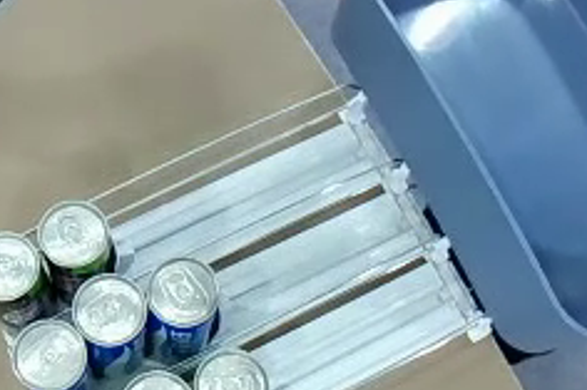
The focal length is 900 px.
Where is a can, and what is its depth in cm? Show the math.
Location: (50, 353)
Opposite edges: (16, 371), (88, 371)
Span in pixels = 88 - 16 = 72 px
True span: about 5.0 cm
Distance = focal length * true span / span in pixels = 900 * 5.0 / 72 = 62.5 cm
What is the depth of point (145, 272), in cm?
76.4
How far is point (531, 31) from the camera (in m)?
0.628
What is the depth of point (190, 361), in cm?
68.2
